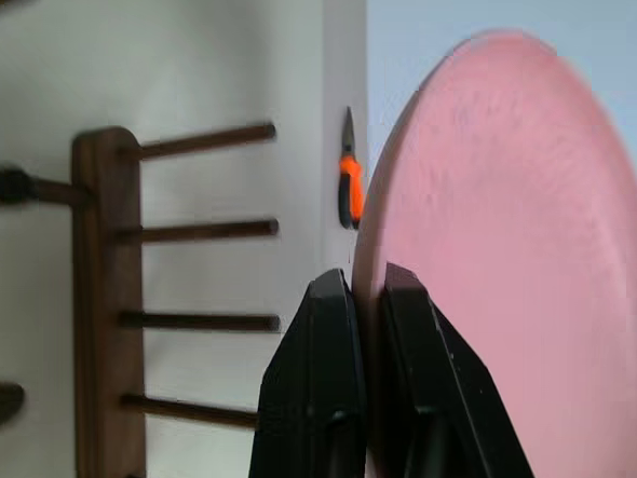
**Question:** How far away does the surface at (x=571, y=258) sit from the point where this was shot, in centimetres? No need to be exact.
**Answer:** 19 cm

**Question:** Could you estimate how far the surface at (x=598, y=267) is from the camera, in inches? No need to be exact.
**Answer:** 8 in

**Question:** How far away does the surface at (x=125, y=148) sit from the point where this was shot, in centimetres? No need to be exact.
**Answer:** 20 cm

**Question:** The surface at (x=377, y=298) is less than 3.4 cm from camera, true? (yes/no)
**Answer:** no

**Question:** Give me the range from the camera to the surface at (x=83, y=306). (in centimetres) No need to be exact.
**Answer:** 18 cm

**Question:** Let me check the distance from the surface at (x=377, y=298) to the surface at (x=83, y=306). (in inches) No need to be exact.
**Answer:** 6 in

